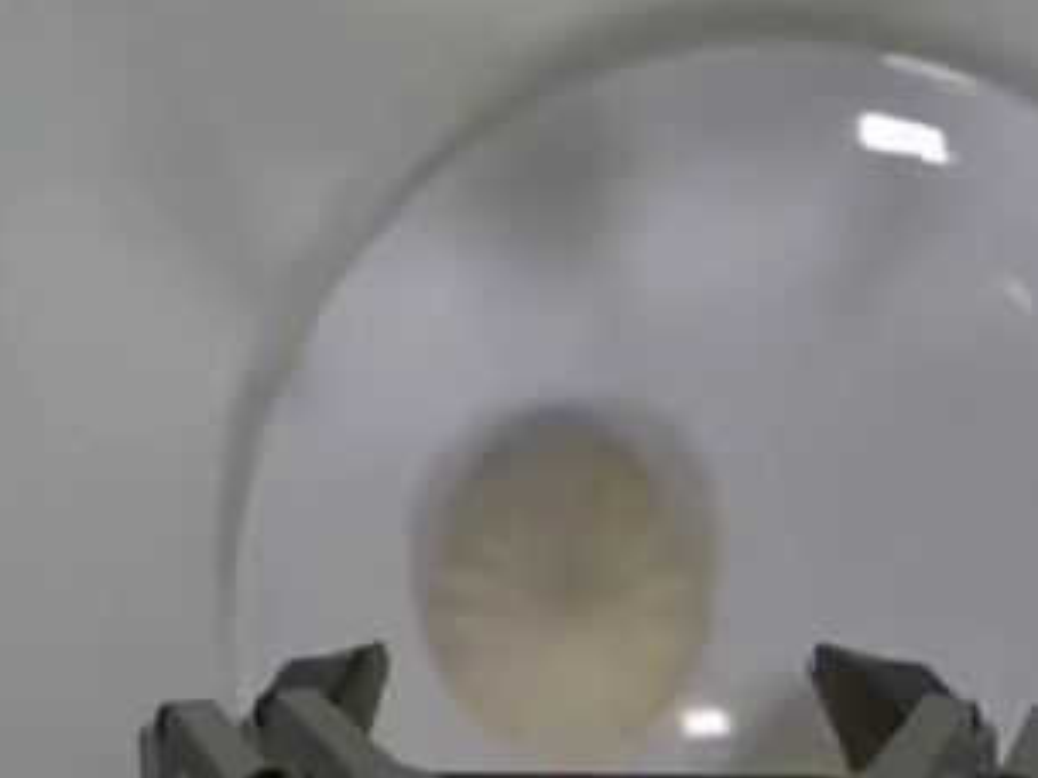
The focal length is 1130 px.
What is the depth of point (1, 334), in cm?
31.0
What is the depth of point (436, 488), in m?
0.32
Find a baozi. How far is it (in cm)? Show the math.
Position in the image: (566, 570)
Edge pixels: (540, 750), (589, 408)
Span in pixels = √((589 - 540)² + (750 - 408)²) = 345 px
True span ≈ 9.8 cm
Distance = focal length × true span / span in pixels = 1130 × 9.8 / 345 = 32.1 cm
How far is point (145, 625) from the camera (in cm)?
31.1
